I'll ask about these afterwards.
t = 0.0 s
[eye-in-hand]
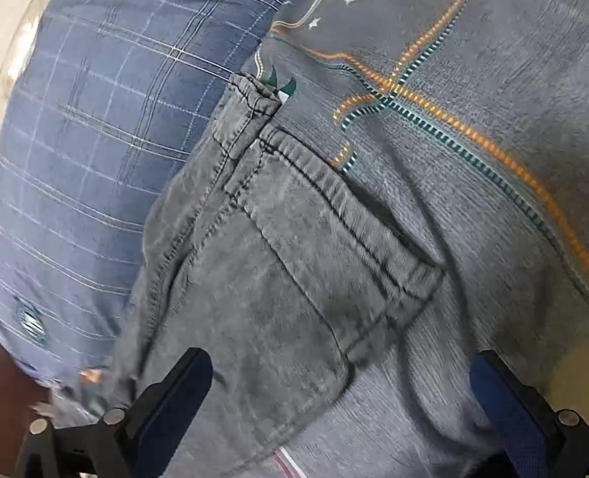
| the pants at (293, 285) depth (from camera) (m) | 0.179 |
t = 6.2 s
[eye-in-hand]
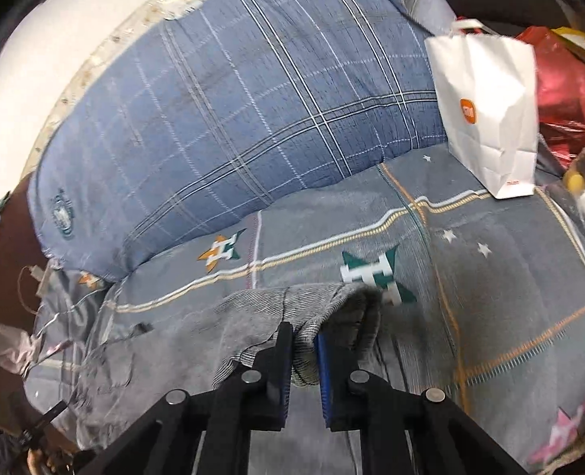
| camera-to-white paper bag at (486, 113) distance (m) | 0.204 |
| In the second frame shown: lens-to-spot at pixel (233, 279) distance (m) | 0.357 |
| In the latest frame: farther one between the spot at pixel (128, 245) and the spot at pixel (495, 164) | spot at pixel (128, 245) |
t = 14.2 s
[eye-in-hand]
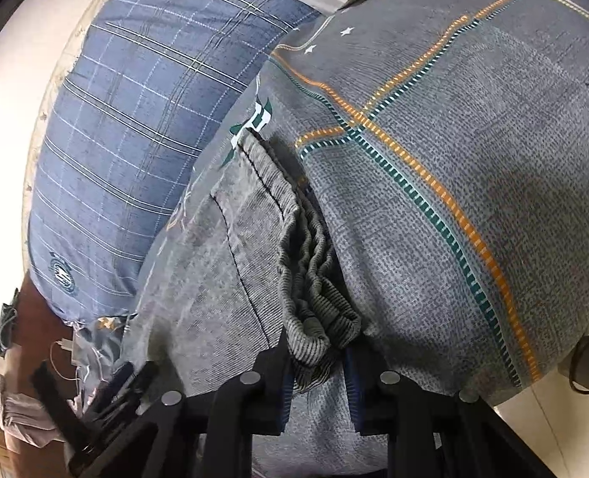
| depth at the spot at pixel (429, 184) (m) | 0.106 |
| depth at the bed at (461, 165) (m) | 0.094 |
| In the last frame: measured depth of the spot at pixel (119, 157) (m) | 0.443 |
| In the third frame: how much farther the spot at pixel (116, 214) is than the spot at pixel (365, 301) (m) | 0.388 |
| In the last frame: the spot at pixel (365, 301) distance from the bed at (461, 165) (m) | 0.078 |
